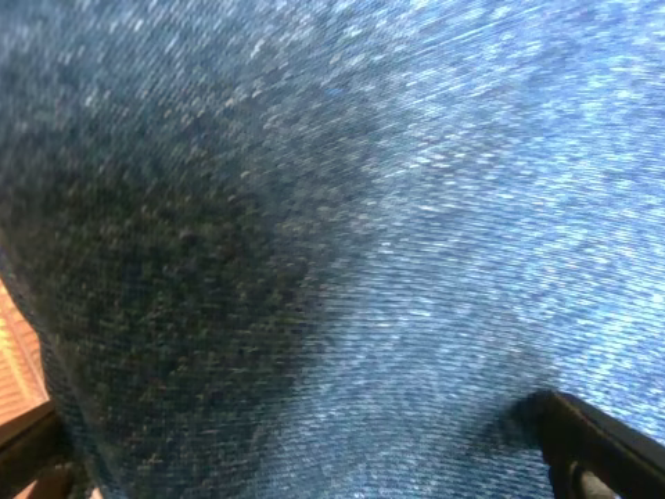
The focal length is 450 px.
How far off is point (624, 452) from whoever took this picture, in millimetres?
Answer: 70 mm
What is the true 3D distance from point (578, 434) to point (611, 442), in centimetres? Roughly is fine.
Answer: 1 cm
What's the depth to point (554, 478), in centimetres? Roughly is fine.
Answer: 9 cm
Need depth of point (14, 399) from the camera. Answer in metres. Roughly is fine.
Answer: 0.19 m
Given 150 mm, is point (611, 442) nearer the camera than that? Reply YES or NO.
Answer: YES
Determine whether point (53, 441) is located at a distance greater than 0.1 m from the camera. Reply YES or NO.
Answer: NO
